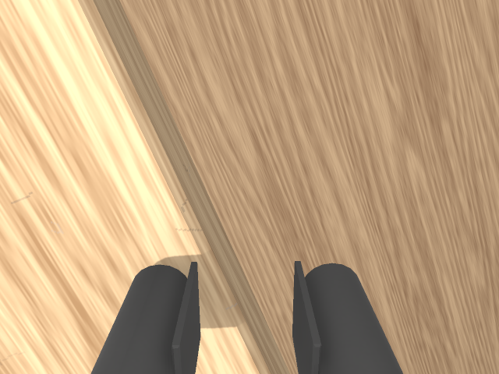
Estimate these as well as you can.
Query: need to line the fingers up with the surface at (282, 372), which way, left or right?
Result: right
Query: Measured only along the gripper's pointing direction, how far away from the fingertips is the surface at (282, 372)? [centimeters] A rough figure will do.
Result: ~2 cm
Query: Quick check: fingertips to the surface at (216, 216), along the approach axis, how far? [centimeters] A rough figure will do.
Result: ~3 cm
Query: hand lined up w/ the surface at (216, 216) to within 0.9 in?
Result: yes
